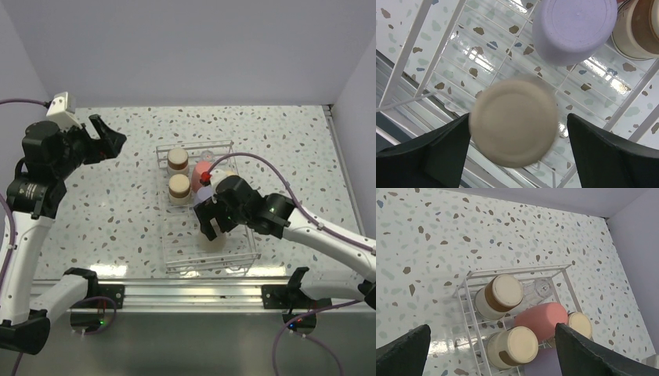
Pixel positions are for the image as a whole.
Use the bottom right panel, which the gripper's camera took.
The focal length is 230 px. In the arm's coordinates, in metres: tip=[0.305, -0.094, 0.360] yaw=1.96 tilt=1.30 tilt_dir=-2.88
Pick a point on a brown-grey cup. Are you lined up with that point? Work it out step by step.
Brown-grey cup: at (498, 296)
Going straight down, the gripper lands at: (420, 372)
Gap right in the picture ≈ 0.102 m
Gap up in the picture ≈ 0.124 m
Picture right, in the arm's axes = (cos(yaw), sin(yaw)) = (cos(1.96), sin(1.96)) = (-0.379, 0.925)
Picture up, in the arm's axes = (-sin(yaw), cos(yaw)) = (-0.925, -0.379)
Move = gap right × picture right + gap up × picture up = 0.102 × (-0.379, 0.925) + 0.124 × (-0.925, -0.379) = (-0.153, 0.047) m
Target = tip + move = (0.305, -0.094) + (-0.153, 0.047) = (0.152, -0.047) m
Distance to move = √((-0.153)² + 0.047²) = 0.160 m
Lined up (within 0.02 m)? 0.160 ≥ 0.02, so no
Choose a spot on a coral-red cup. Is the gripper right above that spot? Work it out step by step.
Coral-red cup: at (542, 317)
Going straight down, the gripper lands at: (420, 372)
Gap right in the picture ≈ 0.189 m
Gap up in the picture ≈ 0.093 m
Picture right, in the arm's axes = (cos(yaw), sin(yaw)) = (cos(1.96), sin(1.96)) = (-0.379, 0.925)
Picture up, in the arm's axes = (-sin(yaw), cos(yaw)) = (-0.925, -0.379)
Move = gap right × picture right + gap up × picture up = 0.189 × (-0.379, 0.925) + 0.093 × (-0.925, -0.379) = (-0.158, 0.140) m
Target = tip + move = (0.305, -0.094) + (-0.158, 0.140) = (0.147, 0.046) m
Distance to move = √((-0.158)² + 0.140²) = 0.211 m
Lined up (within 0.02 m)? 0.211 ≥ 0.02, so no
